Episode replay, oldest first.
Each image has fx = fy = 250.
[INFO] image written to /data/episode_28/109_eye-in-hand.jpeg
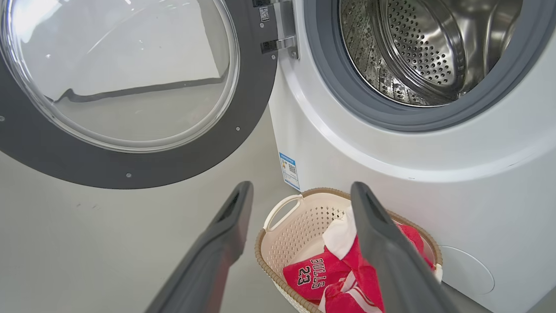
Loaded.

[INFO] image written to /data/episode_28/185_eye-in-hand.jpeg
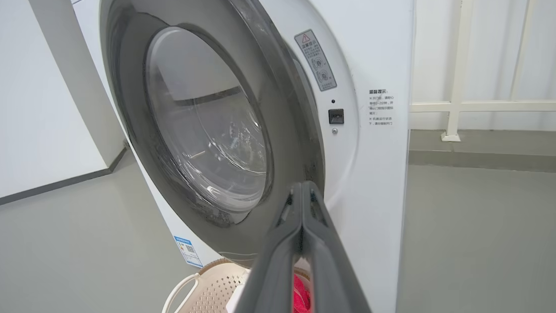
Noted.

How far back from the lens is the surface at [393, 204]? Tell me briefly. About 35.8 cm from the camera.
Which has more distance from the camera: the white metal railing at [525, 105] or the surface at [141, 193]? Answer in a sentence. The surface at [141, 193] sits farther back.
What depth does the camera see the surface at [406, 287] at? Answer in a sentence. The camera is 57.1 cm from the surface at [406, 287].
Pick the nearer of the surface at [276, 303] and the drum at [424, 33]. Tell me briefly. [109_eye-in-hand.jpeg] Closer: the surface at [276, 303]
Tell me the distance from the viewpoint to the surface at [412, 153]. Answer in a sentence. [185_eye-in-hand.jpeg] That's 109.4 cm.
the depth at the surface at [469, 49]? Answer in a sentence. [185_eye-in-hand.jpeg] The surface at [469, 49] sits about 99.7 cm away.
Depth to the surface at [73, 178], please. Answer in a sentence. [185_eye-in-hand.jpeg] The surface at [73, 178] sits about 169.4 cm away.
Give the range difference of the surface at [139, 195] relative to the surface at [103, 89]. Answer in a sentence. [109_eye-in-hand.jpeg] It's 48.5 cm farther away.
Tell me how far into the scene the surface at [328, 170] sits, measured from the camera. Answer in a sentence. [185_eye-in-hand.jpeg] I'd estimate 40.3 cm.
